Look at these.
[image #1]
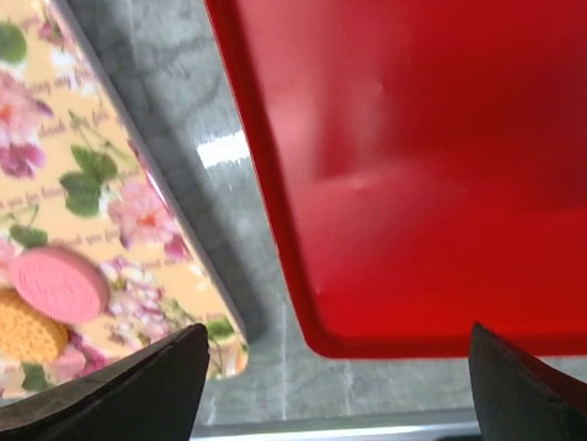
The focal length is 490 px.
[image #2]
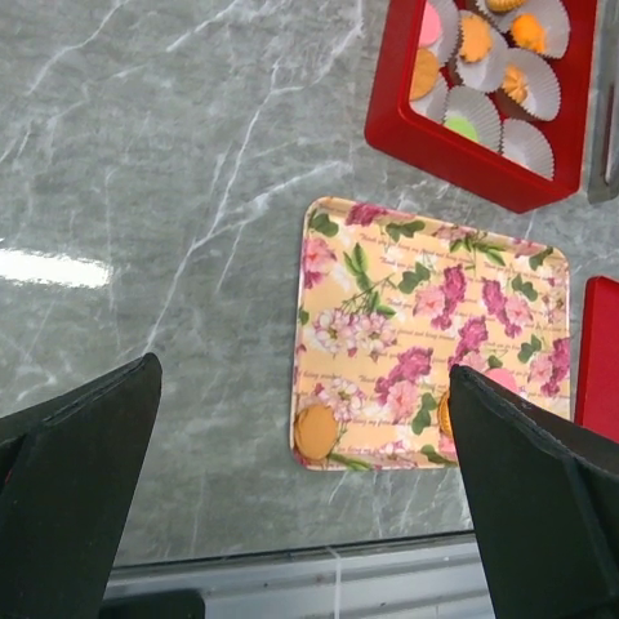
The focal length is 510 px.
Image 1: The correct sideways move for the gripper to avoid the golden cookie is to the right.
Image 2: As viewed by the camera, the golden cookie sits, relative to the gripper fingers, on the right.
